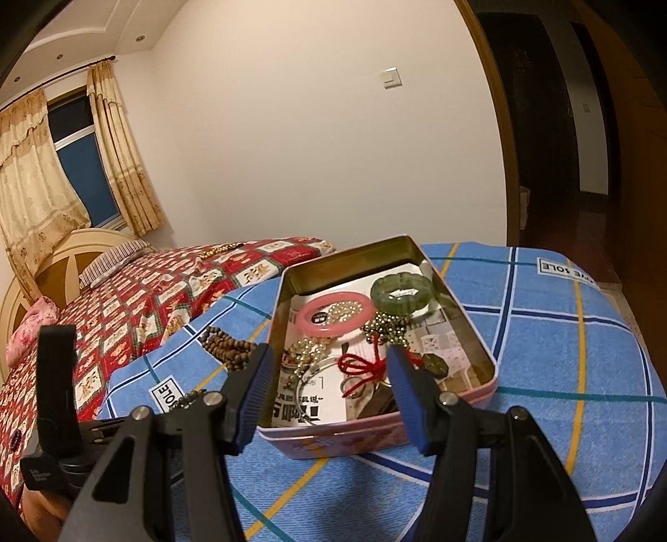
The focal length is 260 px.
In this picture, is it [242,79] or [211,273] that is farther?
[242,79]

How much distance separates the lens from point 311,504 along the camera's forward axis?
11.4 centimetres

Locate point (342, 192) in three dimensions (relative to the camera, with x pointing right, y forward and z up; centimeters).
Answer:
(9.4, 135.3, 51.1)

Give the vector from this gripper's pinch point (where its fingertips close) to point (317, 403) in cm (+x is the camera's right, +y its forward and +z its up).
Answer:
(-0.8, 5.4, -5.5)

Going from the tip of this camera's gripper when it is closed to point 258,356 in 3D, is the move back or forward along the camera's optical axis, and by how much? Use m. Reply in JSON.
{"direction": "back", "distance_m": 0.030}

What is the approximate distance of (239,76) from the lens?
1.166 metres

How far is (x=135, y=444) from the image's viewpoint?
4.8 cm

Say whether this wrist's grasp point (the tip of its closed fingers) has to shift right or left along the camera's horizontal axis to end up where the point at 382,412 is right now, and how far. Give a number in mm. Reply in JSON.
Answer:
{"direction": "right", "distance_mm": 34}

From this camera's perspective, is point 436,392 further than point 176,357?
No

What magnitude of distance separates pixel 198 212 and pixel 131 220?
68.5cm

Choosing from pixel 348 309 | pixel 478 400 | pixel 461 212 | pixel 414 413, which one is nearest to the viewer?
pixel 414 413

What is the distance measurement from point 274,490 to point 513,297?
25.5cm

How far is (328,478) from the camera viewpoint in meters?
0.129

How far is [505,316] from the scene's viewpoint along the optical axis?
185 millimetres

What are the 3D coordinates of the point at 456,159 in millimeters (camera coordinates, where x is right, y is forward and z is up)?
(585, 939, 565)

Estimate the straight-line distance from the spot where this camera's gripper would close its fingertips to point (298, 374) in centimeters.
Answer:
8.7

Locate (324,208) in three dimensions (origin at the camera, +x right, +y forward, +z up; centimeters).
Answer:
(-1.1, 147.7, 45.4)

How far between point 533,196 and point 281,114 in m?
2.240

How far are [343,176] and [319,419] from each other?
4.319 feet

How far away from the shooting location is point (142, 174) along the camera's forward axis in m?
1.625

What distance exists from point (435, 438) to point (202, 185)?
234.6 cm

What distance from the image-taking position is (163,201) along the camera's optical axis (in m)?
1.887

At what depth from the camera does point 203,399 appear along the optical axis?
2.81 inches

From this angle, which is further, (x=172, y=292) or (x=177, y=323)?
(x=172, y=292)

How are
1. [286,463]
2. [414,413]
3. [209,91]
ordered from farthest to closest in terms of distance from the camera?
1. [209,91]
2. [286,463]
3. [414,413]

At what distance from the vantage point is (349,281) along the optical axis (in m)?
0.302

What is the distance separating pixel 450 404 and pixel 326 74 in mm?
1426
